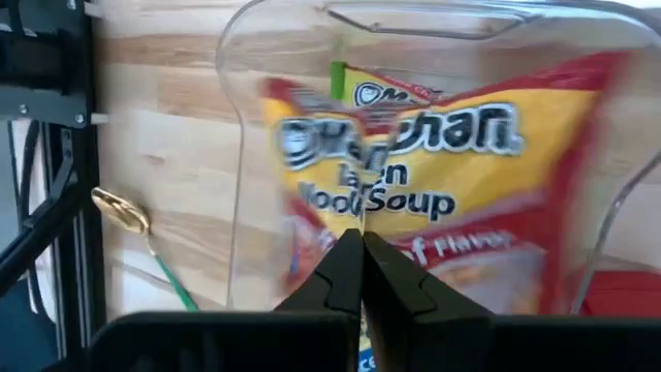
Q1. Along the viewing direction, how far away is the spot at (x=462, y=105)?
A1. 12.9 centimeters

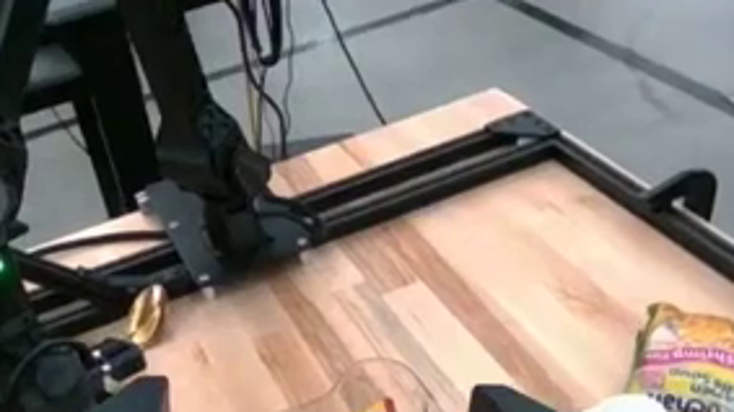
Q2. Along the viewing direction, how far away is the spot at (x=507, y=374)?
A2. 72.1 centimeters

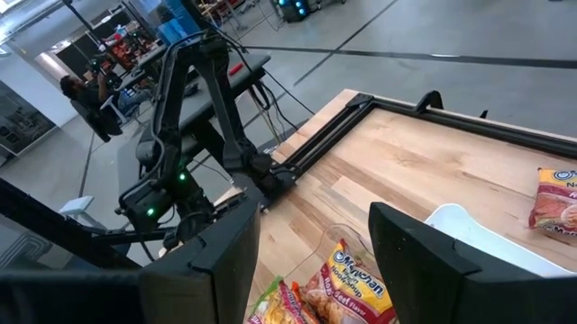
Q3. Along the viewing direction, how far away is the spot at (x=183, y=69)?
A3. 55.5 centimeters

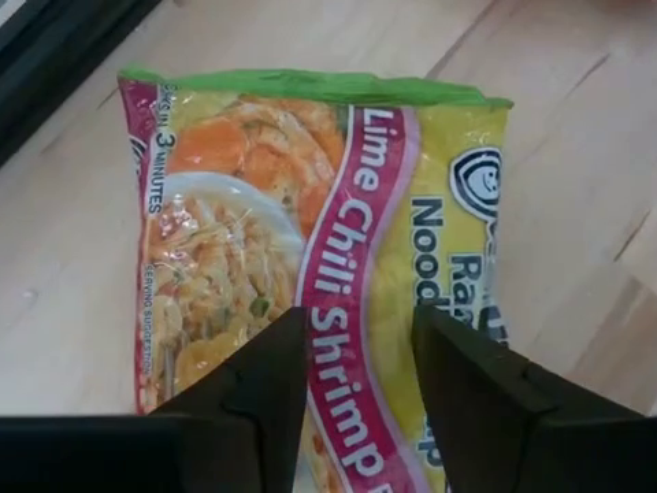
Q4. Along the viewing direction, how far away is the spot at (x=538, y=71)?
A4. 16.0 centimeters

